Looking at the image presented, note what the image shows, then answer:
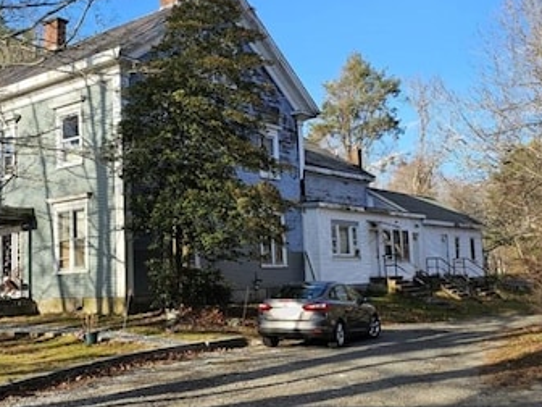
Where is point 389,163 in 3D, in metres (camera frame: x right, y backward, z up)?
(9.49, -57.00, 3.17)

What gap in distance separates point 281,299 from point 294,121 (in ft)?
45.0

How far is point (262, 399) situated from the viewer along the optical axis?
8.86 metres

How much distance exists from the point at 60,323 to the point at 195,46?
847 centimetres

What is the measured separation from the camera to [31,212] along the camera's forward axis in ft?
75.2

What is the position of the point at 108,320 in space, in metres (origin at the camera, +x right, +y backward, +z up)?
(-4.40, -18.56, -3.17)

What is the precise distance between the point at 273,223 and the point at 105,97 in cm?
710

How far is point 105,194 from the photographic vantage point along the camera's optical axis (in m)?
20.7

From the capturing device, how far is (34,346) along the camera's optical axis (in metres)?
14.6

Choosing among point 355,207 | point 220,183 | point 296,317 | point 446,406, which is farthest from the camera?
point 355,207

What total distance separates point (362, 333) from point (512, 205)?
5520 mm

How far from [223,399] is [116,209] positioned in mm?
12313

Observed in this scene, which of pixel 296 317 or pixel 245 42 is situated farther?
pixel 245 42

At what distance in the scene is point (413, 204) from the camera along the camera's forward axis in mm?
39098

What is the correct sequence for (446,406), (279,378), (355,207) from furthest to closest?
(355,207)
(279,378)
(446,406)

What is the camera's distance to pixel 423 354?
13.5 metres

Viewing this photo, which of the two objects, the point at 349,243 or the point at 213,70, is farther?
the point at 349,243

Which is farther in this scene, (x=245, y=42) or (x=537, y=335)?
(x=245, y=42)

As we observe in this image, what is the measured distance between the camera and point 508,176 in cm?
1867

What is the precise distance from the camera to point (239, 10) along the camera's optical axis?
19.7m

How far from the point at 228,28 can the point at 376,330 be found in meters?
9.03

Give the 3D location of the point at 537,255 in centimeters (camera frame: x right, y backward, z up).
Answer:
(549, -1478, -109)

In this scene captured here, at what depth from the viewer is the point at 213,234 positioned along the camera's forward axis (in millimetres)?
17648
